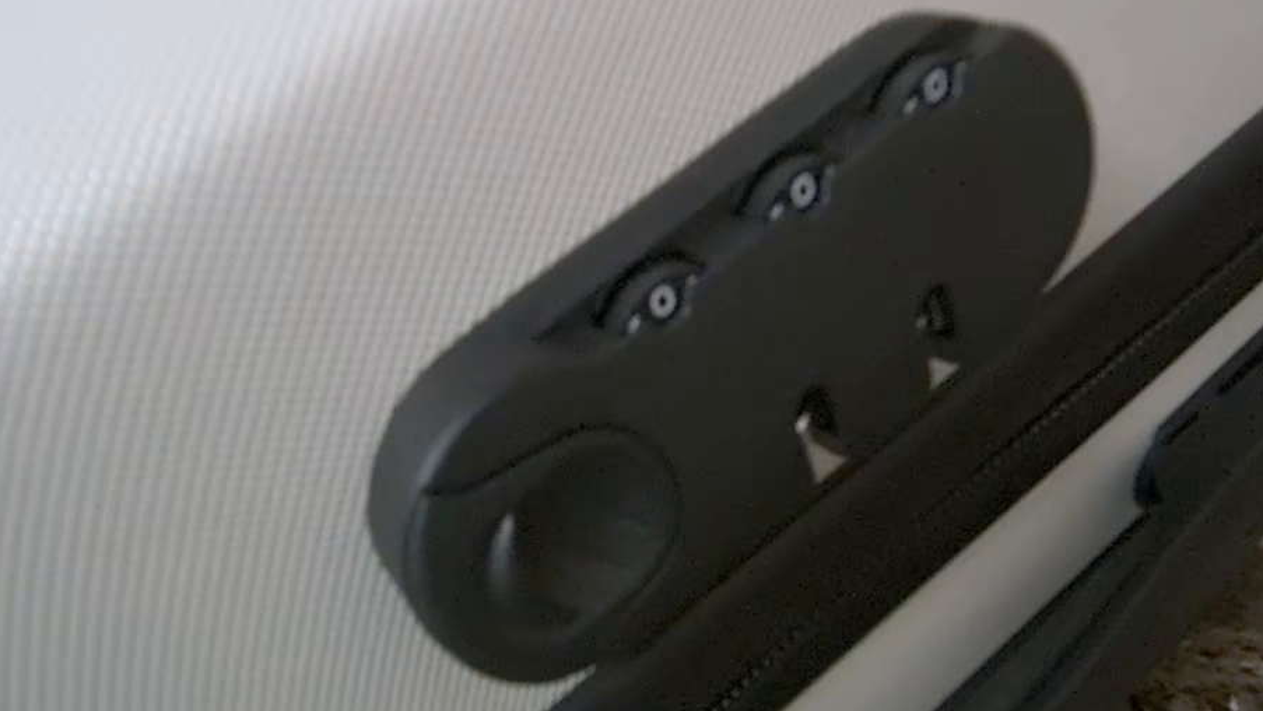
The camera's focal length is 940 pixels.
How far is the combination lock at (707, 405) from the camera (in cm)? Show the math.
Actual size ≈ 9.3 cm
Edges: (422, 620), (1085, 122)
Size in the image = √((1085 − 422)² + (620 − 122)²) = 829 px
Depth = focal length × actual size ÷ size in the image = 940 × 9.3 ÷ 829 = 10.5 cm
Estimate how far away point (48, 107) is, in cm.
8.3
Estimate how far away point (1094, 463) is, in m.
0.150
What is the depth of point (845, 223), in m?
0.099
